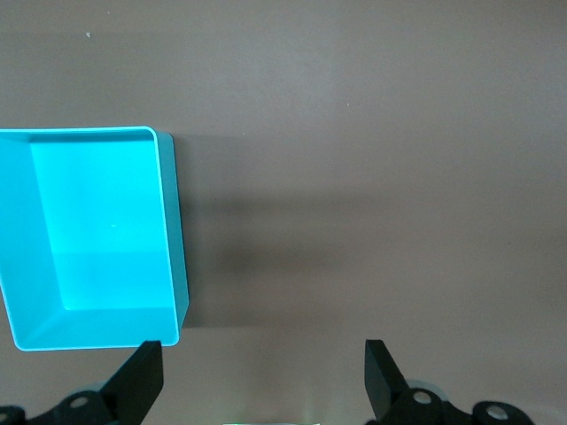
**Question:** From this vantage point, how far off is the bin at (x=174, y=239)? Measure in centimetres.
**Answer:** 50.8 cm.

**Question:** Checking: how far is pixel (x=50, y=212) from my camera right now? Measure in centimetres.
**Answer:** 55.0 cm.

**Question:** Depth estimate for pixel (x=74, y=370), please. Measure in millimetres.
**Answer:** 631 mm.

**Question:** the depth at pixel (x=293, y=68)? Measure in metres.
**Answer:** 0.509 m.

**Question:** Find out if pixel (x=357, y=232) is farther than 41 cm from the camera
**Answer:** Yes.

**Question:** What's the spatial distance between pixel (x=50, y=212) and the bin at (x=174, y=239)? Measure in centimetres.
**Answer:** 22.5 cm.

